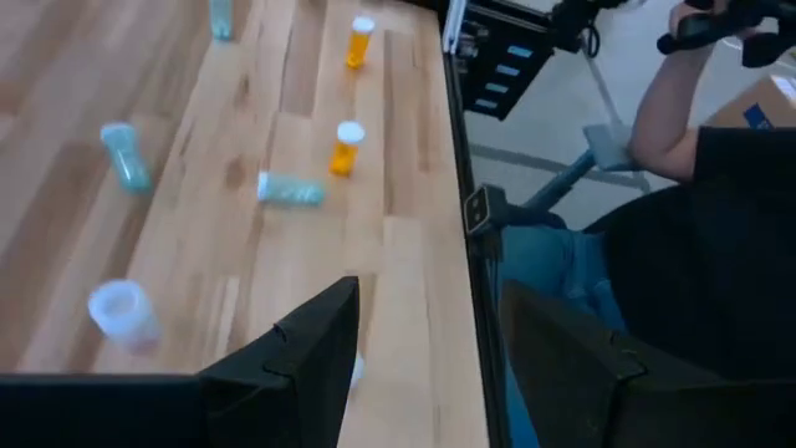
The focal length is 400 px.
<question>If the gripper were to line up with the blue bottle at (120, 137), would it shift left or right?
(A) right
(B) left</question>
<answer>B</answer>
<question>Along the gripper's forward direction, how far do the fingertips have left to the blue bottle at (120, 137)?
(A) 28 cm
(B) 13 cm</question>
<answer>A</answer>
